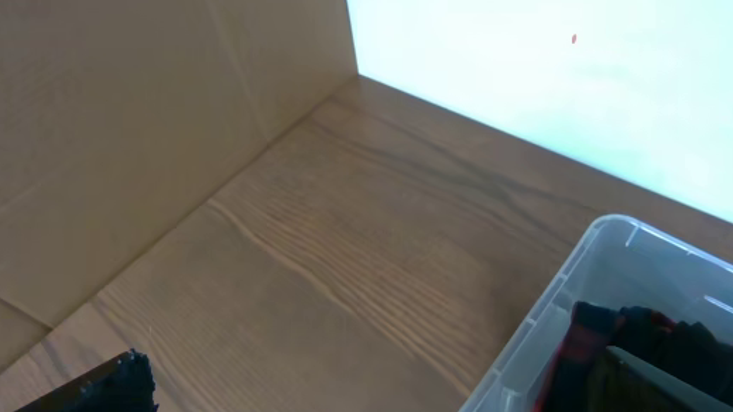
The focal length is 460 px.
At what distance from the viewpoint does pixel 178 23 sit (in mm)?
523

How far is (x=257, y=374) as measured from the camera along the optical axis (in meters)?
0.49

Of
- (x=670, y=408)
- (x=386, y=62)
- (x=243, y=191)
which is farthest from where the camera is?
(x=386, y=62)

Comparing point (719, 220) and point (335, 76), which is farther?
point (335, 76)

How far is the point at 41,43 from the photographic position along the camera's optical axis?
430mm

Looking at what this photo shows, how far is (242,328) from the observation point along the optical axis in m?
0.53

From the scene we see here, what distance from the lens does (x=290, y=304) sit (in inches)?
21.32

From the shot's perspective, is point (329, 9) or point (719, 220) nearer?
point (719, 220)

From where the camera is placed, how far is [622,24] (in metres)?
0.48

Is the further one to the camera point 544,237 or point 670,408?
point 544,237

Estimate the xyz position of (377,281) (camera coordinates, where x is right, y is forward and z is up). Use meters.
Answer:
(0.013, 0.548, -0.090)

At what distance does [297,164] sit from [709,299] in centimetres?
51.6

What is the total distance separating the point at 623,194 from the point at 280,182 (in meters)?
0.46

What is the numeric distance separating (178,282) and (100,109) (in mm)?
225

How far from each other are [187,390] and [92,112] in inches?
12.54

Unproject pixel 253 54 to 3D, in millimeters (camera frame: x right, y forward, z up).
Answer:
(-153, 619, 205)

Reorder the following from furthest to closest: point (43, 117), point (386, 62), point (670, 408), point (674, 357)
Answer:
1. point (386, 62)
2. point (43, 117)
3. point (674, 357)
4. point (670, 408)

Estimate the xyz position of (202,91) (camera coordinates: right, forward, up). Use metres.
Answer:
(-0.210, 0.584, 0.147)

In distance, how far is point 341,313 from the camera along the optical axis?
0.53 metres

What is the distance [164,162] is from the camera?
0.59m

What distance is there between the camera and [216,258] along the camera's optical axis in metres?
0.59

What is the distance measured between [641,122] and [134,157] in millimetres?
603

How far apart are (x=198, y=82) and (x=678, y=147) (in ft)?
1.90
